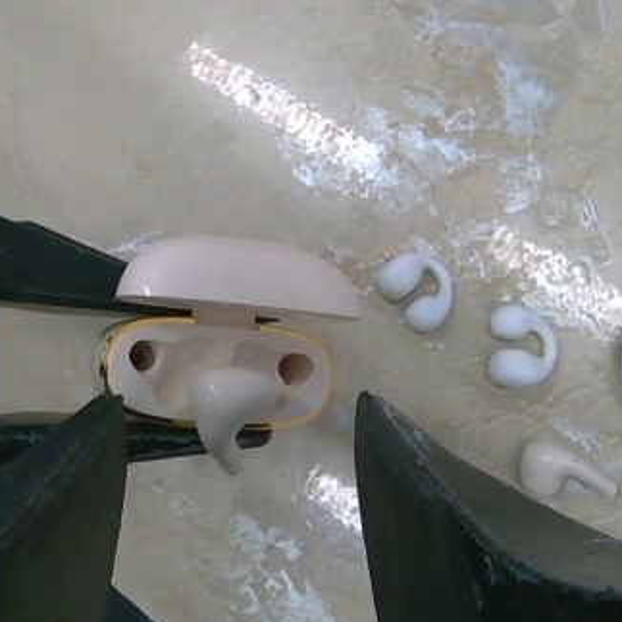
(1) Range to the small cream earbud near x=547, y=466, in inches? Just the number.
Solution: 9.6
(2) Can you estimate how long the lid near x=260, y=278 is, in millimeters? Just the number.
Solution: 47
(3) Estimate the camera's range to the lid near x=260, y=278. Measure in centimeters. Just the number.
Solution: 15.2
